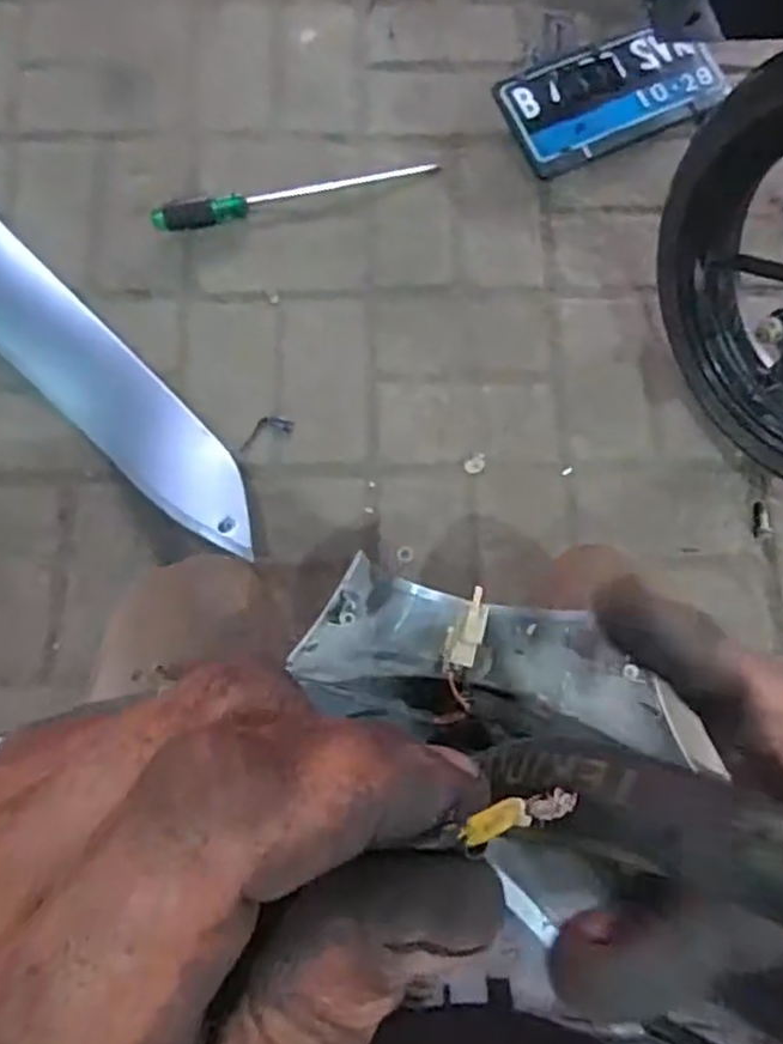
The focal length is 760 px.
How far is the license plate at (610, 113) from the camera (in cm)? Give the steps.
Opposite edges: (512, 136), (710, 53)
Actual size ≈ 26.3 cm
Size in the image = sqrt((710 - 512)^2 + (136 - 53)^2) = 215 px
Depth = focal length * actual size / size in the image = 760 * 26.3 / 215 = 93.0 cm
